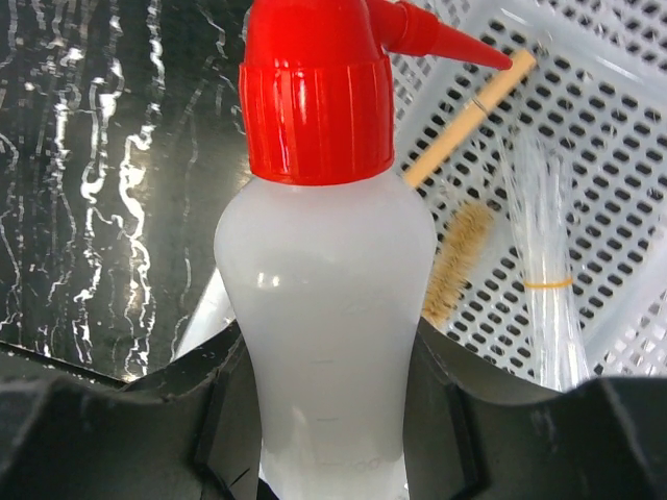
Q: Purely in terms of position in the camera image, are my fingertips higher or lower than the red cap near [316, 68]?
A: lower
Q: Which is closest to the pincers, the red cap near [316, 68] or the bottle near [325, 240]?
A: the bottle
